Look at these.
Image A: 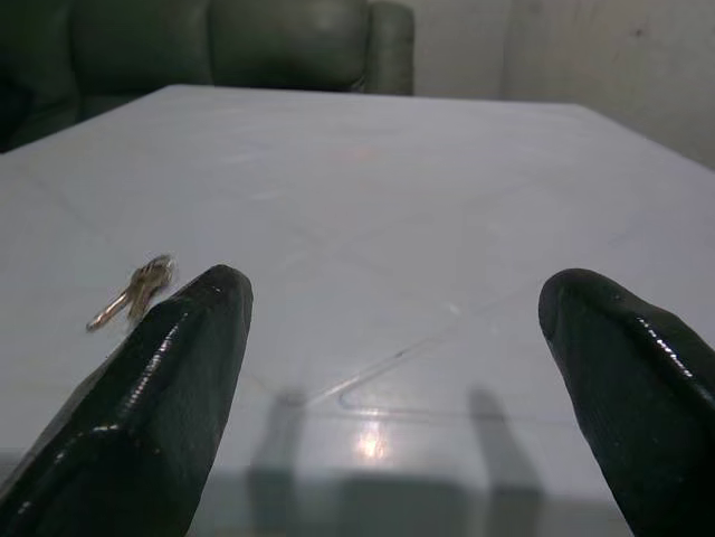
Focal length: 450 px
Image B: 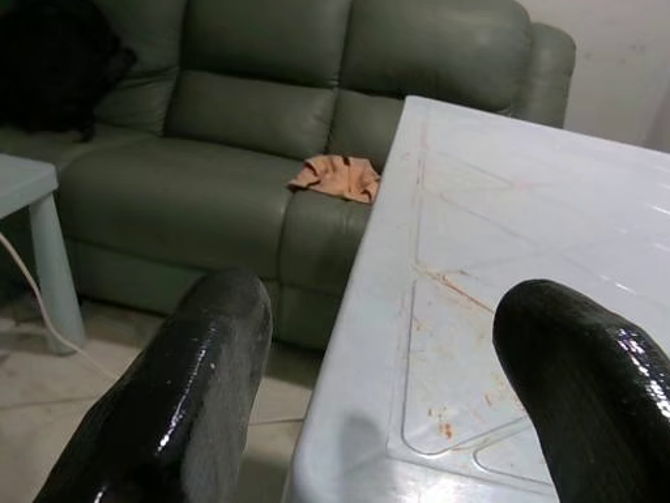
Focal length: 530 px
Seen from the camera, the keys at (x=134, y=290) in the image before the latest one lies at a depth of 10.2 inches.
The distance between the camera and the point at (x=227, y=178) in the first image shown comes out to 17.4 inches.
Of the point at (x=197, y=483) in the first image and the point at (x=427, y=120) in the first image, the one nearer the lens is the point at (x=197, y=483) in the first image.
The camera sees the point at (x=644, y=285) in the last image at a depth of 14.5 inches.
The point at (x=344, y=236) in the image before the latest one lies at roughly 13.1 inches from the camera.
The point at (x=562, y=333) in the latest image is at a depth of 3.2 inches.
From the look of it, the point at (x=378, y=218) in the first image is 14.3 inches from the camera.
